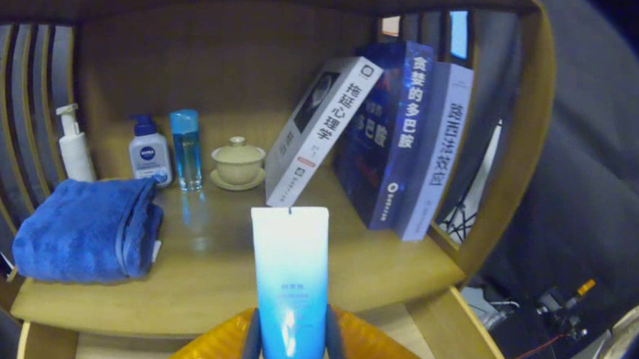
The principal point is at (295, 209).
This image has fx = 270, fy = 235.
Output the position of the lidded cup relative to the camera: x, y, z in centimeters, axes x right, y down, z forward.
[-7.9, -7.9, 37.3]
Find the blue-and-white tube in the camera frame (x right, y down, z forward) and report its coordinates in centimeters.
[-0.1, 4.6, 13.0]
